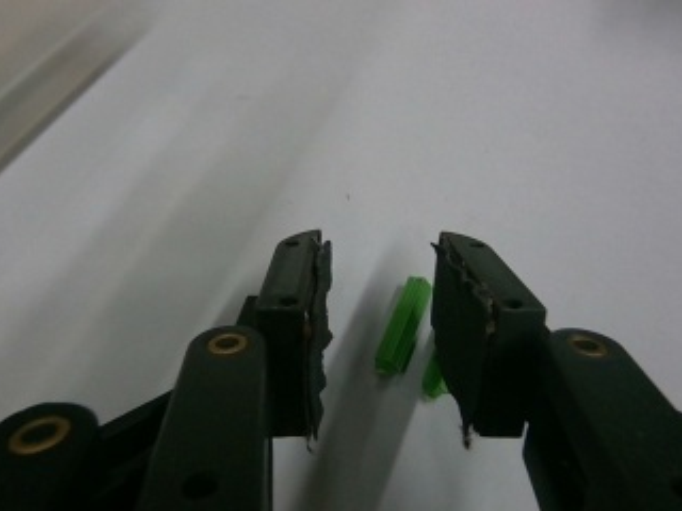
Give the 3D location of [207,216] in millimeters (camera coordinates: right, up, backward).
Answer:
(-35, 10, -120)

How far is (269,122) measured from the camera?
0.451 feet

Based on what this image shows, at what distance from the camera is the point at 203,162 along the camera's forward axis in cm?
12.7

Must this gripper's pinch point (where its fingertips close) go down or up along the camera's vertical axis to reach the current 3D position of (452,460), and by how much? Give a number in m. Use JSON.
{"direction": "down", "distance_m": 0.038}

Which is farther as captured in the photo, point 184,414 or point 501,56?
point 501,56

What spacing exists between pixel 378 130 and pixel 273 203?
0.139 feet

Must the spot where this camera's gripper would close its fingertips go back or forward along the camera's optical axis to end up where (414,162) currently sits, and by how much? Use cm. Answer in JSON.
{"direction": "forward", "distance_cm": 2.6}

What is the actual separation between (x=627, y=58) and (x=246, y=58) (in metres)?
0.147

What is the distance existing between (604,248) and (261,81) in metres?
0.116

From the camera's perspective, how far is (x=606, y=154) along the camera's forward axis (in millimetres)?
155

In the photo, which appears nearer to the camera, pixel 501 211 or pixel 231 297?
pixel 231 297

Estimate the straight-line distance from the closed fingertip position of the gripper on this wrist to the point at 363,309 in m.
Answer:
0.007

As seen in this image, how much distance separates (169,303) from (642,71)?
0.191 metres

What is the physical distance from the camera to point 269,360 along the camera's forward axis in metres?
0.073

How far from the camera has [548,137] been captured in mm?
154

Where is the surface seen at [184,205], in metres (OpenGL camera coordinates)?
(-0.041, 0.013, -0.120)

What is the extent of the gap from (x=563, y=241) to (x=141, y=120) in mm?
126

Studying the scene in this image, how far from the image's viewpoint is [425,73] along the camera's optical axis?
6.24 inches

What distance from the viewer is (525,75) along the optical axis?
0.167 m

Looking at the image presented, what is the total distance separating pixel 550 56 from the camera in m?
0.174

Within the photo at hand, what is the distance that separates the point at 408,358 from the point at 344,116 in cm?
7.7

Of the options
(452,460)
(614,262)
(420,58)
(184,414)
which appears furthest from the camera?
(420,58)

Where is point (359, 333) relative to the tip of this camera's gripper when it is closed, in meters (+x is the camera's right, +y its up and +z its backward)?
(-0.004, -0.011, 0.001)

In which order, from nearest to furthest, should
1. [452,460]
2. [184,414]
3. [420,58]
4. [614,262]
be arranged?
[184,414], [452,460], [614,262], [420,58]

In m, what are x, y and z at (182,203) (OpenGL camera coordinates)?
(-0.042, 0.014, -0.121)

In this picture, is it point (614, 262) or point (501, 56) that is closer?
point (614, 262)

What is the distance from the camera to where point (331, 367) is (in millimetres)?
107
